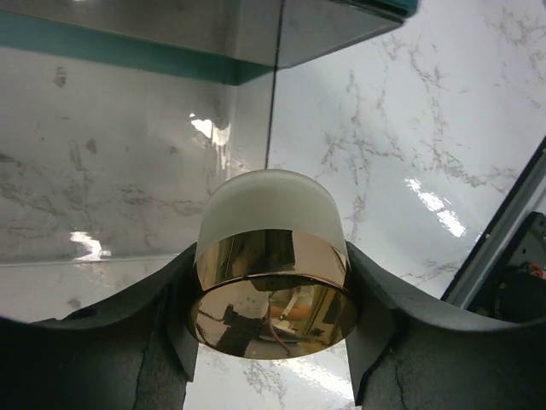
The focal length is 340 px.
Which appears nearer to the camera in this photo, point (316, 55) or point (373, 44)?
point (316, 55)

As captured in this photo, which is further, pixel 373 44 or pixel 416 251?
pixel 416 251

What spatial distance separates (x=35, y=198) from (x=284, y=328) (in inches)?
6.91

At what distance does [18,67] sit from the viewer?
0.588 feet

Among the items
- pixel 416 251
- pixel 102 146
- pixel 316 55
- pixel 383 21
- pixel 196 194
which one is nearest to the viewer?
pixel 383 21

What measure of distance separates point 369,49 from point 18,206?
26.6cm

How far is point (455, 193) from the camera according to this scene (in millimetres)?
338

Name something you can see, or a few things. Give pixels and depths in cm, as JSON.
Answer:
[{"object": "gold-rimmed round tin", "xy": [271, 283], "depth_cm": 9.1}]

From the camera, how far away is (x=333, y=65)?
0.255 meters

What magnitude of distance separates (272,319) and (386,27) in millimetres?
89

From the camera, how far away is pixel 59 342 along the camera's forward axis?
0.149 feet

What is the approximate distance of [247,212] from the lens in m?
0.108

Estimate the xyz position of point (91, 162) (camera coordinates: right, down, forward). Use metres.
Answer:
(-0.113, -0.027, 0.202)

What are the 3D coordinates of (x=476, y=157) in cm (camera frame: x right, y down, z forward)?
(20.3, -5.0, 33.9)

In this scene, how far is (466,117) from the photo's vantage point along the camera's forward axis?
32.2cm

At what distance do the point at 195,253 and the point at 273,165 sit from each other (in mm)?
144

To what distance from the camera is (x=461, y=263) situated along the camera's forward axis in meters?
0.364

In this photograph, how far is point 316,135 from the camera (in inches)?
10.26
